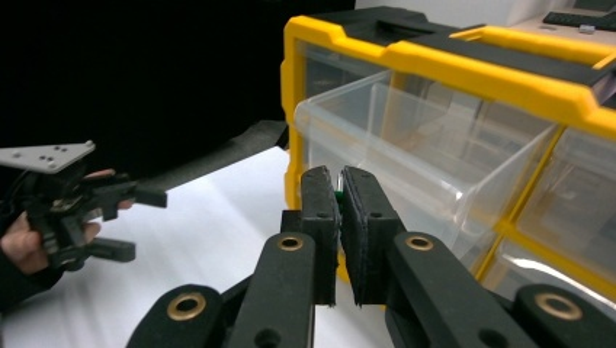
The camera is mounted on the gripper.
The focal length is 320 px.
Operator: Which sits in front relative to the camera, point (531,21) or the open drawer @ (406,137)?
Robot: The open drawer @ (406,137).
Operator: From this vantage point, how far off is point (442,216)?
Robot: About 15 centimeters.
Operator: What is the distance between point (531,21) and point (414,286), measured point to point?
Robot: About 163 centimeters.
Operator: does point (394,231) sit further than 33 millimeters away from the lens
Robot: Yes.
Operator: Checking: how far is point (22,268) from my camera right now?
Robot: About 34 centimeters.
